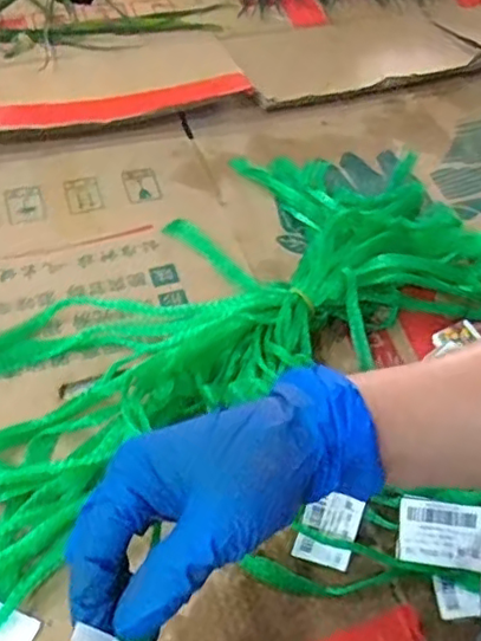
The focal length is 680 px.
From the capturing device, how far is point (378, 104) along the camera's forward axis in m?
0.747

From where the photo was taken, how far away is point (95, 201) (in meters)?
0.631

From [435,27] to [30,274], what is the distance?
578mm

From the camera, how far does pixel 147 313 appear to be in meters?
0.541

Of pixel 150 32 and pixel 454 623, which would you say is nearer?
pixel 454 623

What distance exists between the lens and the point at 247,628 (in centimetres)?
43.3

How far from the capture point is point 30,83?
72.0 centimetres

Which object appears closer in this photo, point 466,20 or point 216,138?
point 216,138

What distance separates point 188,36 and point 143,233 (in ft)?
0.953

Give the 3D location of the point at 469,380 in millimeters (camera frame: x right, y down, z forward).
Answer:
(111, 28, 334)

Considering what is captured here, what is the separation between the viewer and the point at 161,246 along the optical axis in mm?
604

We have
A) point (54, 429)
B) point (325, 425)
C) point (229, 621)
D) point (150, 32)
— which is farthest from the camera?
point (150, 32)

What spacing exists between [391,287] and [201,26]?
42.3 cm

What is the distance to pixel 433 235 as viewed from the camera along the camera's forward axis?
61.2cm

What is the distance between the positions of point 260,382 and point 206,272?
14.9 cm

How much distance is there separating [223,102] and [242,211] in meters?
0.142

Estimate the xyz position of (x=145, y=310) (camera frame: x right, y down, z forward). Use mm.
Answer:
(-74, -9, 541)

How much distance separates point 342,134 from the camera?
28.55 inches

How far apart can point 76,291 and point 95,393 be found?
0.105m

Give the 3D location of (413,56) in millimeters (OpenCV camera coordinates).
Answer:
(206, -316, 796)

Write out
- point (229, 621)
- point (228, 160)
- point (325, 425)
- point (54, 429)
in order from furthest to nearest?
point (228, 160)
point (54, 429)
point (229, 621)
point (325, 425)

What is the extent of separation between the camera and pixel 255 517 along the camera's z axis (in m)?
0.280

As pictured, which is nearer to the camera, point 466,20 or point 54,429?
point 54,429
